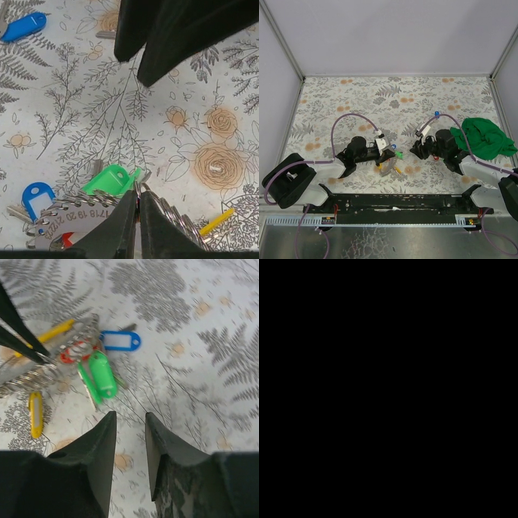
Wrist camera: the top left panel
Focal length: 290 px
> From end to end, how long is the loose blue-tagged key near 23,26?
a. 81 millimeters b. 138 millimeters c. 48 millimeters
c
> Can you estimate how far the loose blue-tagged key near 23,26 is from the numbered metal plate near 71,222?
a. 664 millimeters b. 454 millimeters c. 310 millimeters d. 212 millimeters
d
